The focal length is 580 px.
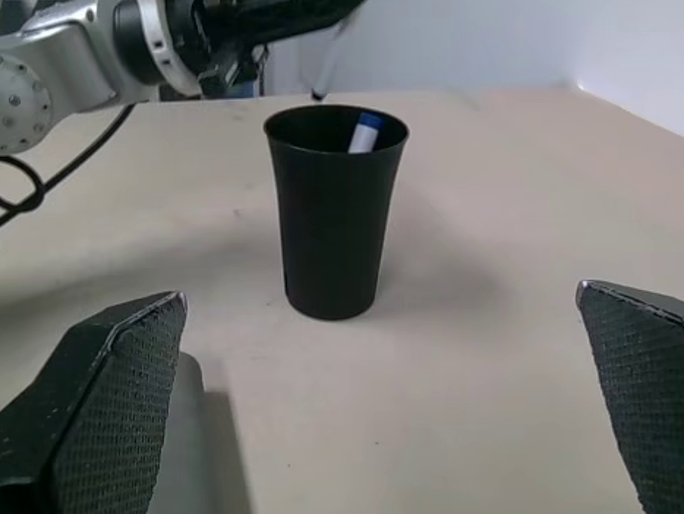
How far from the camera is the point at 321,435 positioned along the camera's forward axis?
0.282m

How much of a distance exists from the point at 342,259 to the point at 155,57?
15.1cm

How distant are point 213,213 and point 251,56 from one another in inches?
7.30

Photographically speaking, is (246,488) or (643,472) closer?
(643,472)

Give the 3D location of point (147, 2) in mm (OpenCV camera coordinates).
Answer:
(-100, -130, 293)

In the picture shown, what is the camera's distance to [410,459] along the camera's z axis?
0.895 ft

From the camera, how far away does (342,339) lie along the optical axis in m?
0.348

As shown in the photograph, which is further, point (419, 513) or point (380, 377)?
point (380, 377)

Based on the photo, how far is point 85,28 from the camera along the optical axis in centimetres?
30.7

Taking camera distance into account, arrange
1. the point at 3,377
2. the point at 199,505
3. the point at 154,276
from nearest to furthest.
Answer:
the point at 199,505 → the point at 3,377 → the point at 154,276

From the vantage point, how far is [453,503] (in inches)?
9.96

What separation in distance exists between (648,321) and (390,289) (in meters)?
0.315

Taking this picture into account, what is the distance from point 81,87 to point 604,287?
30.6 centimetres

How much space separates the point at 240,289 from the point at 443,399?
15.5 cm

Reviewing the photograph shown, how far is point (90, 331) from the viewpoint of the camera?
0.075m

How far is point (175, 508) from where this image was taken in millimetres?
236

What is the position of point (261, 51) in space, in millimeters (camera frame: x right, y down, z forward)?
(-46, -114, 323)

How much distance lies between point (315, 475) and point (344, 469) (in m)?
0.014

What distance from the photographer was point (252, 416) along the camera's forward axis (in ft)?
0.945

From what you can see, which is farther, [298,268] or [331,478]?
[298,268]

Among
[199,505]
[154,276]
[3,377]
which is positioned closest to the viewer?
[199,505]

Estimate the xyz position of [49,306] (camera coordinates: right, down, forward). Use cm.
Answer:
(-18.6, 3.2, 35.7)

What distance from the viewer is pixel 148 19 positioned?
0.296 meters
